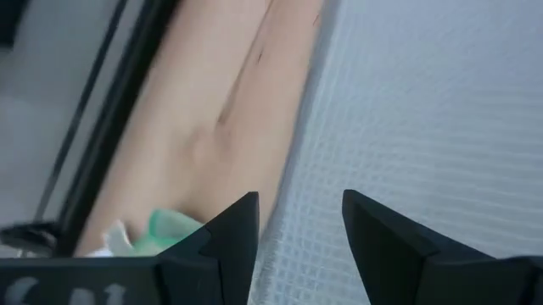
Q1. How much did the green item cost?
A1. The photo doesn't show what it cost, so I can't tell.

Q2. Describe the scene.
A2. Two black gripper fingers reach in from the bottom edge over a pale grey surface with a fine, ribbed or woven texture. To the left is a blurry tan surface, with a pale green and white item near the bottom. A grey area with a dark, slanting edge fills the far left.

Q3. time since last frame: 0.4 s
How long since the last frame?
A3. It has been 0.4 s since the last frame.

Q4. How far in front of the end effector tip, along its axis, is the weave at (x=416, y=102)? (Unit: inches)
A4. 3.3

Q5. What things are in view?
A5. Two black gripper fingers, a pale grey textured surface, a tan surface, a pale green and white item, and a grey area with a black edge.

